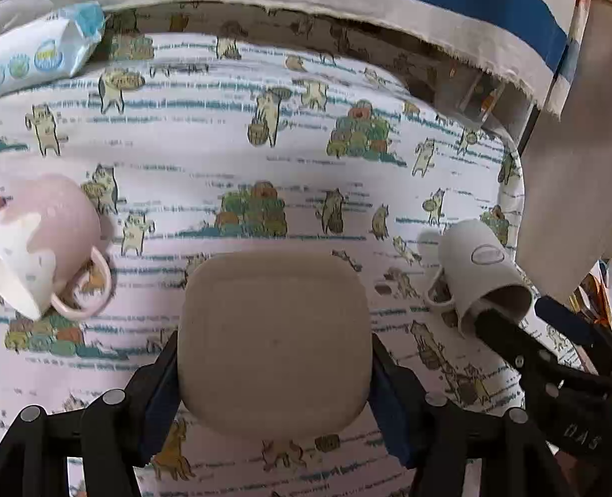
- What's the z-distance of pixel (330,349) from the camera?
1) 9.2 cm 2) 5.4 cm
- 1) 9.2 cm
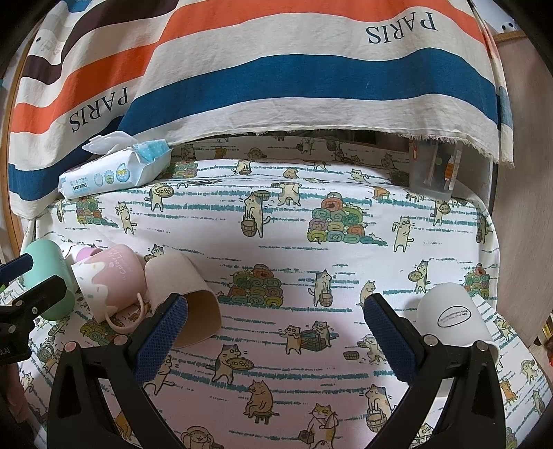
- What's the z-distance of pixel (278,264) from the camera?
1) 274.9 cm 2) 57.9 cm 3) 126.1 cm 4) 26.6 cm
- 4) 26.6 cm
